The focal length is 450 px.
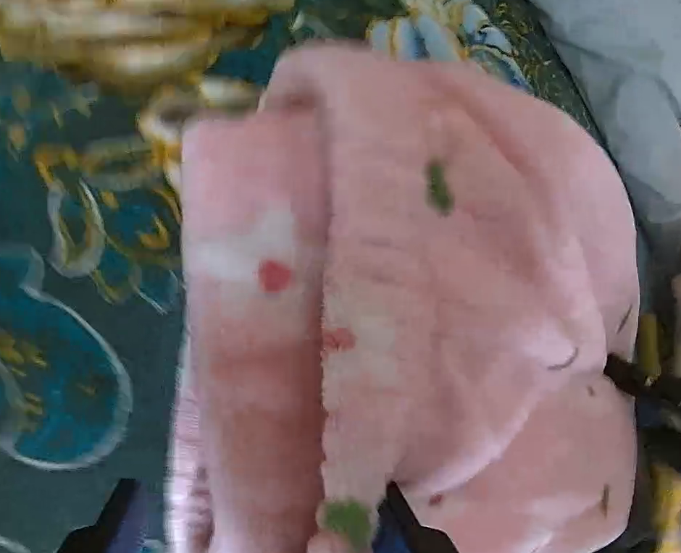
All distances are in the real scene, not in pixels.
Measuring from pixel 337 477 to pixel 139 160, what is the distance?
0.138 metres

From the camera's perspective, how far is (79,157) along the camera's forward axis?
0.147 m

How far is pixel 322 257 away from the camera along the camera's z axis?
0.377ft

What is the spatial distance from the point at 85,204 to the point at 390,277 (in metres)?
0.113

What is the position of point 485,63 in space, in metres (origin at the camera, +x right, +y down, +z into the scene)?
(0.124, -0.178, 0.326)

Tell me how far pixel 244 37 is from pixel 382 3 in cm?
12.5

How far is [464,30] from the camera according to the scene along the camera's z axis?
0.322m

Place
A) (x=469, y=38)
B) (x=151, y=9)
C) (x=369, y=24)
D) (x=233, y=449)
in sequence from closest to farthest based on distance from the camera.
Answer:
(x=233, y=449)
(x=151, y=9)
(x=369, y=24)
(x=469, y=38)

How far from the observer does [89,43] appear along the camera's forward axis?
0.515 ft

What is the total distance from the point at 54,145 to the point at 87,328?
7.4cm

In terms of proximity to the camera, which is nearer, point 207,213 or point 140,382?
point 207,213

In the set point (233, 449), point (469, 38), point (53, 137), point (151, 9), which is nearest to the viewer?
point (233, 449)

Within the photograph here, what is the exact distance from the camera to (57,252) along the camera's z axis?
13.6 centimetres

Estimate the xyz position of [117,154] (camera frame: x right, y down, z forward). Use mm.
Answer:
(-84, -52, 156)

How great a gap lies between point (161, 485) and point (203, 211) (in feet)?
0.331

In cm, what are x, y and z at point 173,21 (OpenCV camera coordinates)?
(-7.2, -12.9, 18.2)

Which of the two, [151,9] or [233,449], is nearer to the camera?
[233,449]

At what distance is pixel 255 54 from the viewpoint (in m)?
0.202

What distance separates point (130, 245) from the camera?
15.2cm

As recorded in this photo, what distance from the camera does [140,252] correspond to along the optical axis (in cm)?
15.4

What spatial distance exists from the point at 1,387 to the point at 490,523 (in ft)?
0.573

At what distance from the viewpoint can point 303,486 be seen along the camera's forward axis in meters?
0.099

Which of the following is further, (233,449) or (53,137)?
(53,137)
